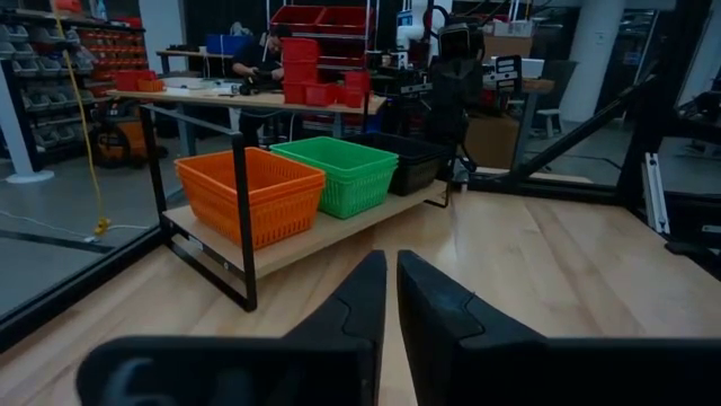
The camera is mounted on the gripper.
which direction should the robot hand go, and how much, to face the black post at 239,144 straight on
Roughly is fine. 113 mm left, then 1 mm up
